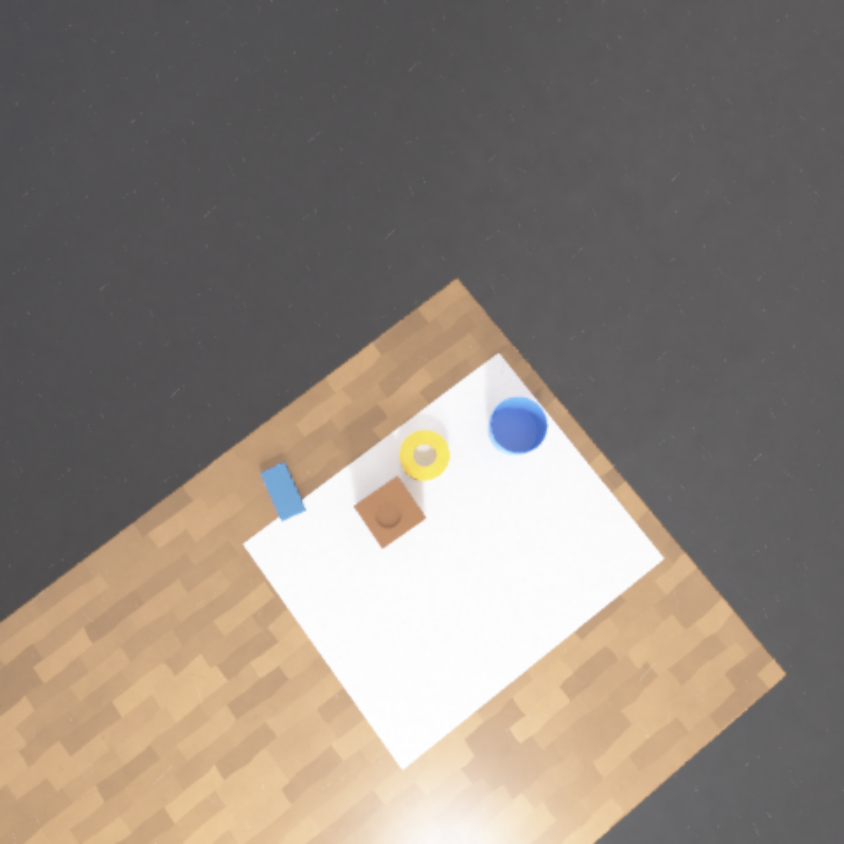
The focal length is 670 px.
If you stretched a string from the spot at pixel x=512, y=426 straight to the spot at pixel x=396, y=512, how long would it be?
Approximately 20.0 cm.
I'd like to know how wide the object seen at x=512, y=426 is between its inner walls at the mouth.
Approximately 7.2 cm.
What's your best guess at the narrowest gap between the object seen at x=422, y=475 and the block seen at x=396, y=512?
Approximately 1.2 cm.
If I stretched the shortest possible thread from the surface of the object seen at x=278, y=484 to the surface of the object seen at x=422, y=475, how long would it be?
Approximately 14.1 cm.
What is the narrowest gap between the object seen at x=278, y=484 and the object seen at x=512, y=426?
Approximately 26.4 cm.
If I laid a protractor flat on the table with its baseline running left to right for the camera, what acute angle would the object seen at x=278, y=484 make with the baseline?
Approximately 65 degrees.
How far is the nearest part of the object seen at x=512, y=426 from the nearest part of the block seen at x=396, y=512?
Approximately 12.8 cm.
